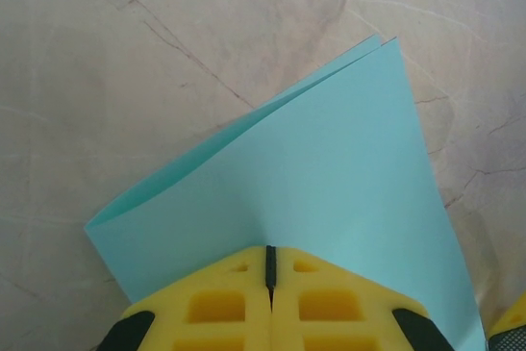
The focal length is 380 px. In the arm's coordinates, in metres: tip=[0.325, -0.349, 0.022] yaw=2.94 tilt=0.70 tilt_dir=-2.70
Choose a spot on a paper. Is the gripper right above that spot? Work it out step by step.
Paper: pixel (322, 173)
Where the gripper would land: (264, 264)
Error right in the image ≈ 0.018 m
Error up in the image ≈ 0.022 m
Image right, in the arm's axes = (cos(yaw), sin(yaw)) = (cos(2.94), sin(2.94)) = (-0.980, 0.200)
Image up, in the arm's axes = (-sin(yaw), cos(yaw)) = (-0.200, -0.980)
Move = error right * image right + error up * image up = 0.018 * (-0.980, 0.200) + 0.022 * (-0.200, -0.980) = (-0.022, -0.018) m
Goal = tip + move = (0.325, -0.349) + (-0.022, -0.018) = (0.303, -0.367) m
Distance to move = sqrt((-0.022)^2 + (-0.018)^2) = 0.028 m
Lined up (within 0.02 m)? 0.028 >= 0.02, so no
